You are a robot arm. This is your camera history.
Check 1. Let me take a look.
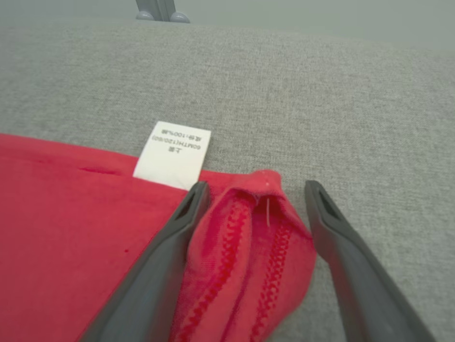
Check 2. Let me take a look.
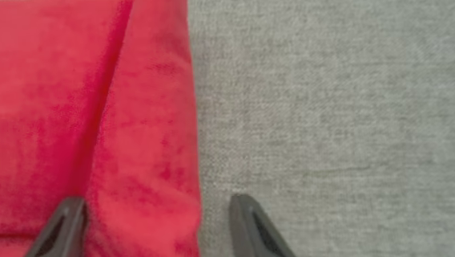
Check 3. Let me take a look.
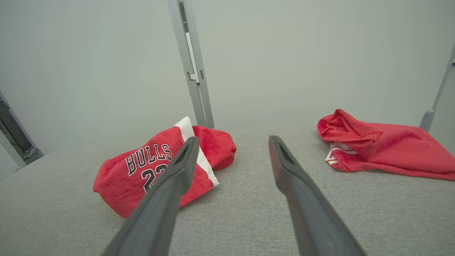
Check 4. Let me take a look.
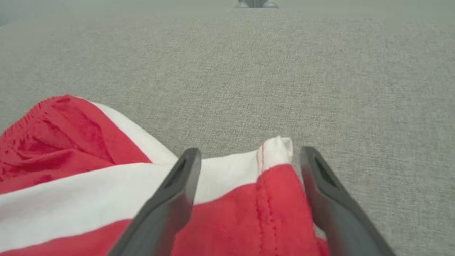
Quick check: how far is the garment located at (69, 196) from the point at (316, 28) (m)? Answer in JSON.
{"answer_m": 0.27}
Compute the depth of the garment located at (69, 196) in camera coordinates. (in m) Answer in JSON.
{"answer_m": 0.14}
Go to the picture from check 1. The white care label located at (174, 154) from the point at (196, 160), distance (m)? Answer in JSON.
{"answer_m": 0.01}
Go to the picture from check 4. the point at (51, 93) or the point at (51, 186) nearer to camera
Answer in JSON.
{"answer": "point at (51, 186)"}
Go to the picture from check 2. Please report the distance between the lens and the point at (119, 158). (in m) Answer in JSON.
{"answer_m": 0.09}
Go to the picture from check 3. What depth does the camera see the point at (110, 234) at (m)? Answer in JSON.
{"answer_m": 0.24}
